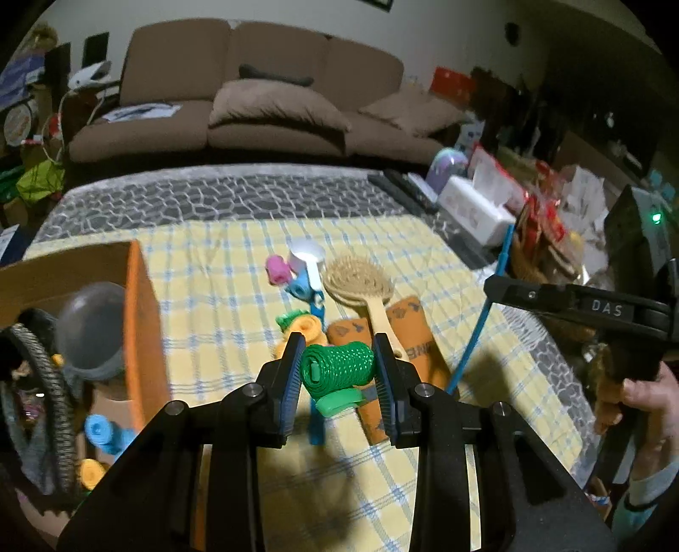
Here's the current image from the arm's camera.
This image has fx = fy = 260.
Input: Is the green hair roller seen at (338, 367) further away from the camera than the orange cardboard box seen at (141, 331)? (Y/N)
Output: N
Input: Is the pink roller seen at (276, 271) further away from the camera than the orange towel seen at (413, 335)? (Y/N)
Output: Y
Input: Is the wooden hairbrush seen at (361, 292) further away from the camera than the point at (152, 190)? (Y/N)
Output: N
